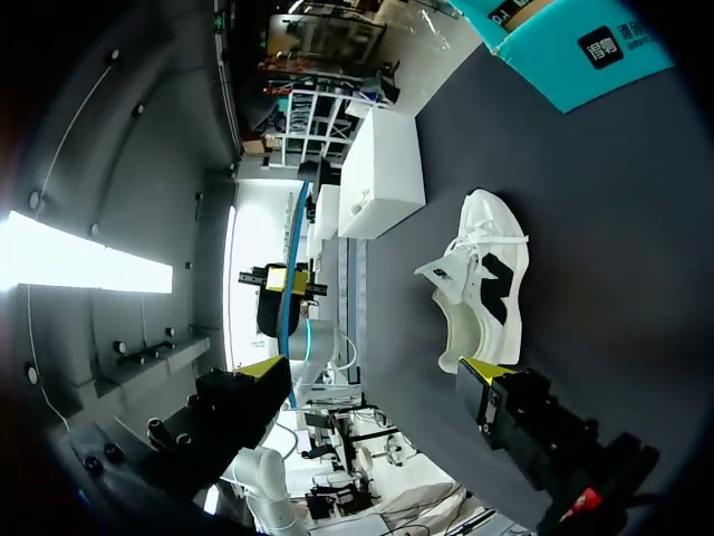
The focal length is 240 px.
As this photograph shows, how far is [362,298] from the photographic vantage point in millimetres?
1060

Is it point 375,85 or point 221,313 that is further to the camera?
point 221,313

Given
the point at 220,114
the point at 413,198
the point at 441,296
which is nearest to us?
the point at 441,296

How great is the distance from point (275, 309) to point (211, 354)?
5105mm

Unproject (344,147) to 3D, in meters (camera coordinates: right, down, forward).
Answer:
(-0.615, -2.612, 4.303)

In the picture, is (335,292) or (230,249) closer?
(335,292)

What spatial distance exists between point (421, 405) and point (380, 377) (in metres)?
0.29

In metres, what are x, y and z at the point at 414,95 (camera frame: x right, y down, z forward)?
(0.458, -2.033, 2.061)

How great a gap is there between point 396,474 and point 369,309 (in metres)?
2.73

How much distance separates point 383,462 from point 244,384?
12.021 ft

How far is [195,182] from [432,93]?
458.8cm

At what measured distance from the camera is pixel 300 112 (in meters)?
2.85

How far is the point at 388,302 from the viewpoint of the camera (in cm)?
77.2

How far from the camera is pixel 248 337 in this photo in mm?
4145

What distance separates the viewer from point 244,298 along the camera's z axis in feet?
13.76

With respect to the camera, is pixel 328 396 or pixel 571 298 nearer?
pixel 571 298

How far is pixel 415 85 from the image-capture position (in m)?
2.02

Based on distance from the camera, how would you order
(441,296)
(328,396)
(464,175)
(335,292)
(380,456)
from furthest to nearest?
(380,456)
(328,396)
(335,292)
(464,175)
(441,296)

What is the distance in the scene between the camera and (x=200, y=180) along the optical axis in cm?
368.6

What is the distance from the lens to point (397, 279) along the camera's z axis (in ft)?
2.34

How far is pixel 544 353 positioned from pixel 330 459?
217.20 inches

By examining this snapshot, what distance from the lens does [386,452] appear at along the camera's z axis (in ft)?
7.31

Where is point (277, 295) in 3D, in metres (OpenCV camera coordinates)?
(-0.136, 0.029, 0.310)
